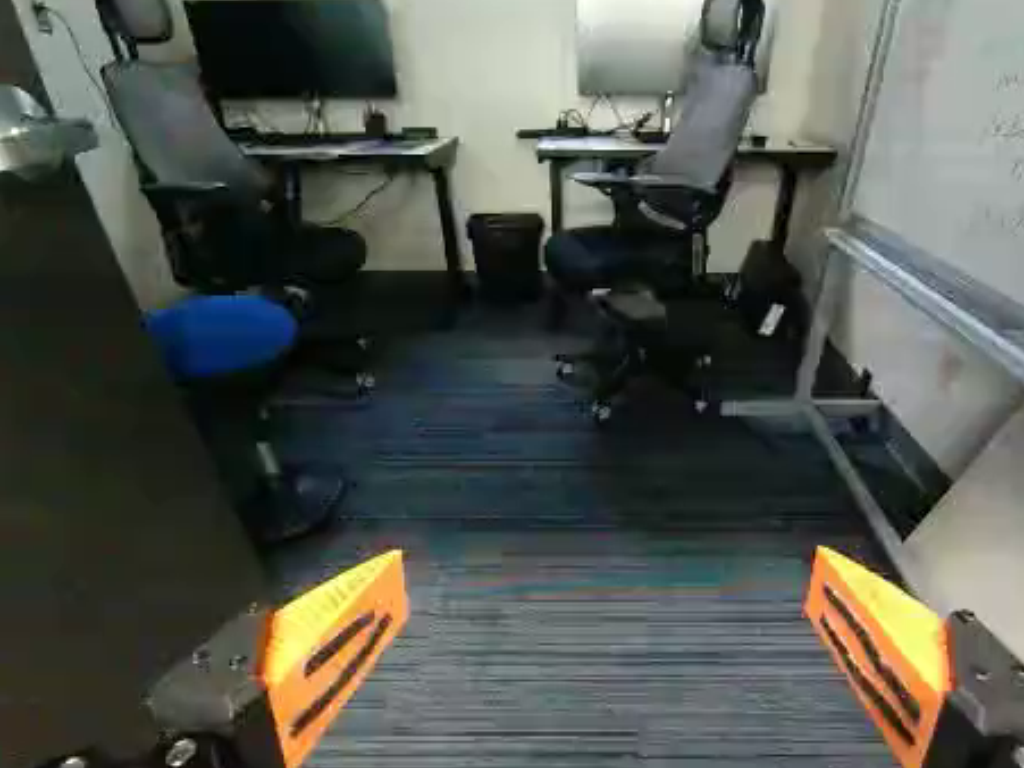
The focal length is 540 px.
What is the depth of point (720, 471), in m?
1.69
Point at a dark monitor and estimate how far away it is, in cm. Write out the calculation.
Location: (269, 48)
Edge pixels: (198, 48), (391, 48)
Size in the image = 391 - 198 = 193 px
Physical size ~ 80.5 cm
Depth = focal length * physical size / size in the image = 540 * 80.5 / 193 = 225.2 cm
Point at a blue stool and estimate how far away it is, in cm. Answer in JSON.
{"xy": [223, 348], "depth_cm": 111.8}
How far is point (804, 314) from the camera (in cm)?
250.2
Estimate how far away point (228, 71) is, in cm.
232.0
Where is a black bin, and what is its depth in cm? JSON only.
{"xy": [507, 237], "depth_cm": 270.1}
